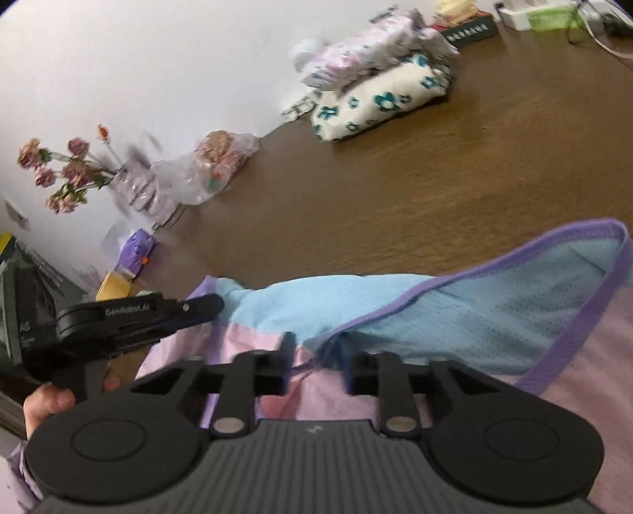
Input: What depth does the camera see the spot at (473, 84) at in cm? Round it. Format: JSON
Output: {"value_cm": 24}
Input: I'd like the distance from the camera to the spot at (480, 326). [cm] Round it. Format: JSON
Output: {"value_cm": 12}
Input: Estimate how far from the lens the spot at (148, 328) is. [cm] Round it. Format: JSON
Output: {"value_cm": 18}
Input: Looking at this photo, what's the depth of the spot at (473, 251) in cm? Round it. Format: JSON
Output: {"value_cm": 15}
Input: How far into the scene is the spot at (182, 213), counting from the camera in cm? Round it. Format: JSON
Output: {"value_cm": 76}
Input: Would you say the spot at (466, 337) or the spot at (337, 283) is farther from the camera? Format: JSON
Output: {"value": "spot at (337, 283)"}
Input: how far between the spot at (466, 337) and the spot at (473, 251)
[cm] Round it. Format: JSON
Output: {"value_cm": 5}
